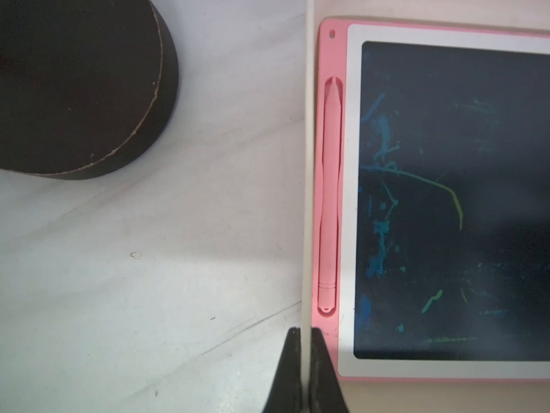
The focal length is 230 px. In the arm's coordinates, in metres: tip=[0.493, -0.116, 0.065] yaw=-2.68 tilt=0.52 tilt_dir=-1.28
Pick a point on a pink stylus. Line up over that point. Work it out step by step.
Pink stylus: at (332, 101)
Spot straight below the gripper: (293, 298)
Error right in the picture ≈ 0.019 m
Error up in the picture ≈ 0.104 m
Picture right, in the arm's axes = (cos(yaw), sin(yaw)) = (cos(-2.68), sin(-2.68)) = (-0.895, -0.445)
Picture up, in the arm's axes = (-sin(yaw), cos(yaw)) = (0.445, -0.895)
Move = error right × picture right + error up × picture up = 0.019 × (-0.895, -0.445) + 0.104 × (0.445, -0.895) = (0.029, -0.102) m
Goal = tip + move = (0.493, -0.116) + (0.029, -0.102) = (0.522, -0.218) m
Length of the move = √(0.029² + (-0.102)²) = 0.106 m
Lined up before moving (within 0.02 m)? 0.106 ≥ 0.02, so no
